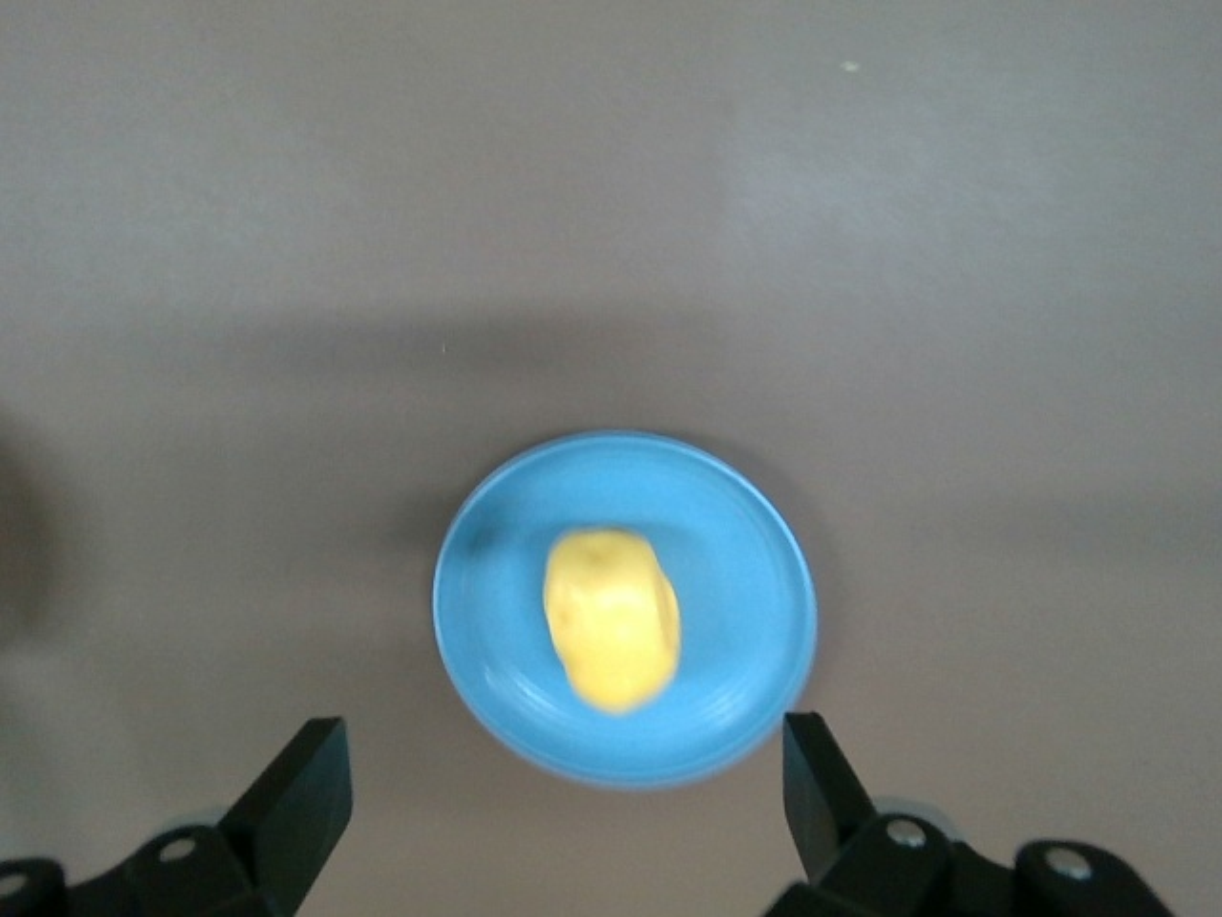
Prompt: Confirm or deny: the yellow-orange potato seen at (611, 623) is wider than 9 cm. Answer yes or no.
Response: No

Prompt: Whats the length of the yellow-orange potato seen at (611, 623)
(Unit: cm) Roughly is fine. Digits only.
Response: 9

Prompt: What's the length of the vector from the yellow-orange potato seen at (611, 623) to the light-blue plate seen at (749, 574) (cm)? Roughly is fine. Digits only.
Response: 8

